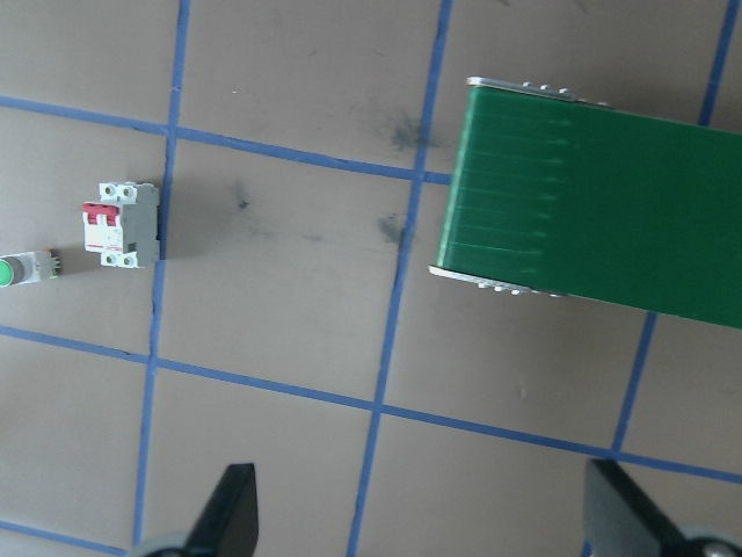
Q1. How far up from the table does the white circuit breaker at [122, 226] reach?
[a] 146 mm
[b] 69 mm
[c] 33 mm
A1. [b]

